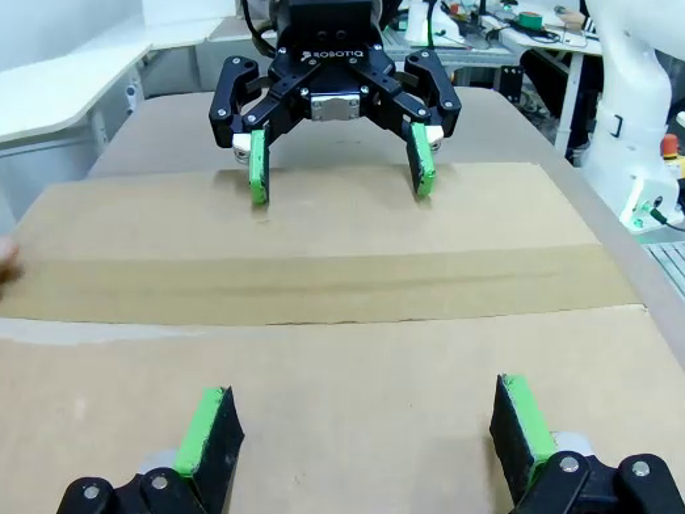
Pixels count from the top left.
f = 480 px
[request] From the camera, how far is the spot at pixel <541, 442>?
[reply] 110 mm
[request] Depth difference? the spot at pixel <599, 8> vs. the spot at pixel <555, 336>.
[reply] 383 mm
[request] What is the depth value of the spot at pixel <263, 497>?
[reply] 132 mm
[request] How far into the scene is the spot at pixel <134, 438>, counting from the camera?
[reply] 146 mm
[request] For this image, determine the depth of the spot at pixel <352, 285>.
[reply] 211 mm
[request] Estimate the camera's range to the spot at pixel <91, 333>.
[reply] 184 mm
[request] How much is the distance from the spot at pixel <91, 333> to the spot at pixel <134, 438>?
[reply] 61 mm
